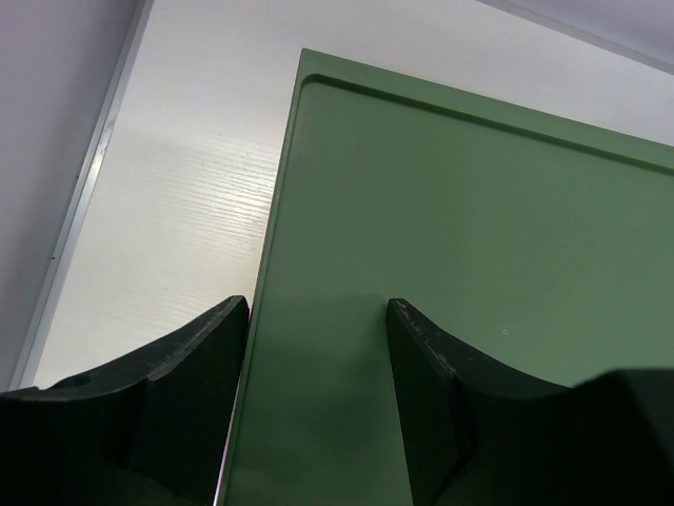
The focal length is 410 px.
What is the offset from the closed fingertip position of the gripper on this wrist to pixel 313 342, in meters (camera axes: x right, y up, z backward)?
(-0.001, -0.013, 0.001)

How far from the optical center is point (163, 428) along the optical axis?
7.7 centimetres

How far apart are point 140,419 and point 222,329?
0.161 feet

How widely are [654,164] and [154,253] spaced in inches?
13.34

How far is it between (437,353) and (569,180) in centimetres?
12.4

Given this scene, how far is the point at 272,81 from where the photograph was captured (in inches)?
14.82

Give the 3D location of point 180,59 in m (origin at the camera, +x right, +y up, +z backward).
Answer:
(-0.136, 0.179, -0.365)

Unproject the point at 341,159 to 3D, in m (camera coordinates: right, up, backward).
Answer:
(0.004, 0.038, -0.157)

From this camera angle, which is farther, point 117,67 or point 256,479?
point 117,67

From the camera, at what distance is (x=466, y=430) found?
0.211ft

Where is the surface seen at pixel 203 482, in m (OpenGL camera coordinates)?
(-0.032, -0.054, -0.100)

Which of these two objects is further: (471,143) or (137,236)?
(137,236)

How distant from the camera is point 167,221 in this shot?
0.351m

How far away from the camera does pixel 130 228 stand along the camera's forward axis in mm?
346

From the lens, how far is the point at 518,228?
0.167 metres

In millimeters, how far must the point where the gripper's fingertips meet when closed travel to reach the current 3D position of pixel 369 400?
39

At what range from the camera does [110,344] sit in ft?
1.099

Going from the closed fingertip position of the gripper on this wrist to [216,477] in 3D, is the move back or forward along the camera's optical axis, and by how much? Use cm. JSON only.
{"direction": "back", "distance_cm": 3.8}

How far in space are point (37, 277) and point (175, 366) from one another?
32.9cm

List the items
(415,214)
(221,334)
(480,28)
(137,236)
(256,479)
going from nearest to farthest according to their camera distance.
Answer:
(221,334), (256,479), (415,214), (137,236), (480,28)

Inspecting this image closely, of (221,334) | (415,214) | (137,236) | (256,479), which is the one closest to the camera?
(221,334)

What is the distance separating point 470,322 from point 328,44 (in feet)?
1.083

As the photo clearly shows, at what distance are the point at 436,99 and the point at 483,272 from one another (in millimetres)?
71

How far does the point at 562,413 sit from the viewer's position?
0.043 m

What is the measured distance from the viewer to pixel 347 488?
0.143 meters

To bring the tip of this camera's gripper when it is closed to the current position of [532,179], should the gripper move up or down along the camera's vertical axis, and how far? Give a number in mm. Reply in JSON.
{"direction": "up", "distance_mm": 50}

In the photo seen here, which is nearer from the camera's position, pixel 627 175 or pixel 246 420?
pixel 246 420
